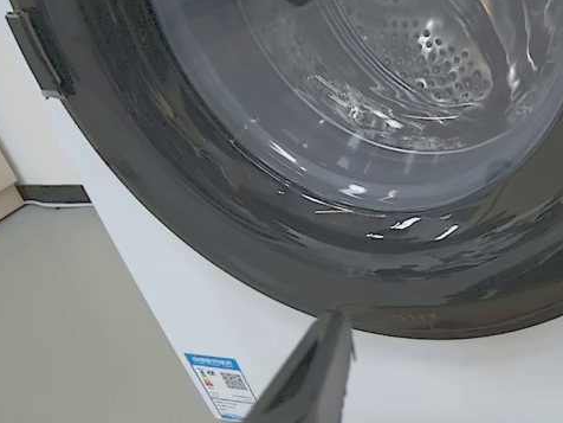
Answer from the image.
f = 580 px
Depth reading at point x=487, y=164?
Answer:
The distance from the camera to point x=487, y=164 comes out to 44.4 centimetres.
Are the camera and point x=82, y=288 separated by more than 200 centimetres?
Answer:
No
How far into the scene is point x=421, y=286, counting from the camera?
Answer:
Point x=421, y=286 lies at roughly 48.1 centimetres from the camera.
depth from camera for point x=114, y=351
Answer:
The distance between the lens and point x=114, y=351 is 104.0 centimetres.
